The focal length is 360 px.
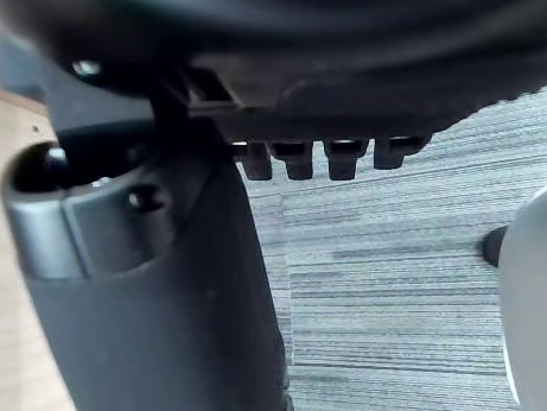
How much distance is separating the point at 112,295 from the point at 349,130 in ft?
0.167

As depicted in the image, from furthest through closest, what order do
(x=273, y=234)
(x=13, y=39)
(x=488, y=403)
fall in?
(x=273, y=234), (x=488, y=403), (x=13, y=39)

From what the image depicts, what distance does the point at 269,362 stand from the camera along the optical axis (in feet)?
0.225

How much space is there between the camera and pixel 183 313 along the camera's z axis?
5.3 centimetres

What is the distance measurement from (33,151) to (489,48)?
0.062m

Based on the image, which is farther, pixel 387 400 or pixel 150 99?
pixel 387 400

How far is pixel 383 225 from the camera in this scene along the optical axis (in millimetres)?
593

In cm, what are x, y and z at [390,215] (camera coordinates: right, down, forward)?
(19.9, 1.7, 58.9)

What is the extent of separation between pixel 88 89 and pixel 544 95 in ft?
2.123

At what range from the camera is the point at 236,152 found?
0.093m

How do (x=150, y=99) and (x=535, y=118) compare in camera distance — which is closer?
(x=150, y=99)

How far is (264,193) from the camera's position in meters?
0.700

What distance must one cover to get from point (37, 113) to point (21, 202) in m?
0.892

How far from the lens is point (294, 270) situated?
0.654 metres

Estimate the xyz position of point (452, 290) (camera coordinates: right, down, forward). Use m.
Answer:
(0.282, 0.133, 0.535)

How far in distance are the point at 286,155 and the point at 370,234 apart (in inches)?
20.68

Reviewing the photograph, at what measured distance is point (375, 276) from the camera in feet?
1.934

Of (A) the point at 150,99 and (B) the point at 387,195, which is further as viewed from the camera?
(B) the point at 387,195

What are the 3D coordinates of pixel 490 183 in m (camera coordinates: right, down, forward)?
(0.334, -0.034, 0.529)

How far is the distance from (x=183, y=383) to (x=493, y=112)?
0.623 m

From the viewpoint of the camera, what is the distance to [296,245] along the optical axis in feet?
2.159

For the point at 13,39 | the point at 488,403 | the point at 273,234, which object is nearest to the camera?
the point at 13,39

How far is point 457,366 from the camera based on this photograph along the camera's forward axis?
52.0 centimetres
